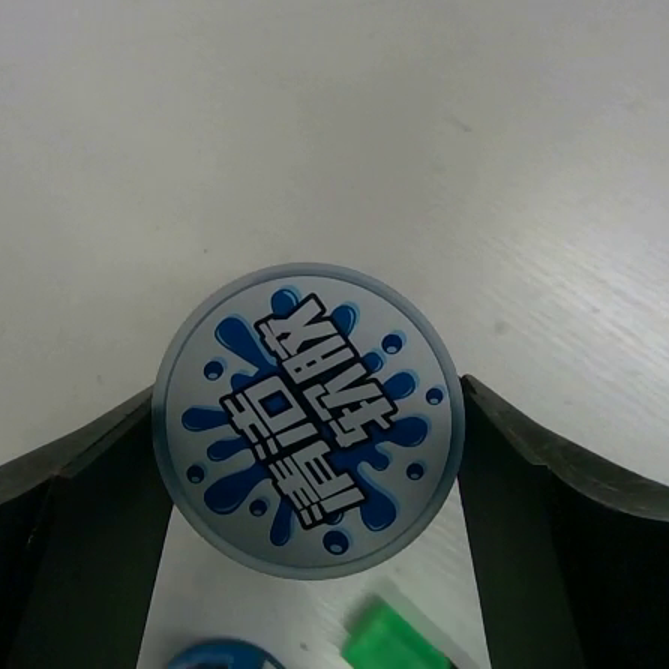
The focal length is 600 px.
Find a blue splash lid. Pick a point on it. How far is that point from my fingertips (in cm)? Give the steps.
Where the fingertips would meet: at (318, 390), depth ≈ 14.9 cm
Blue splash lid: at (308, 398), depth ≈ 11.9 cm
Forward = object depth - fingertip depth = 11.9 - 14.9 = -3.0 cm
Right of the fingertips ≈ -0.1 cm
Down from the fingertips ≈ -0.2 cm
Straight-line distance = √(forward² + right² + down²) = √((-3.0)² + (-0.1)² + (-0.2)²) = 3.0 cm
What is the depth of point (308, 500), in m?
0.118
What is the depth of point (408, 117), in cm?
22.9
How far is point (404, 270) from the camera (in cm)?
22.7
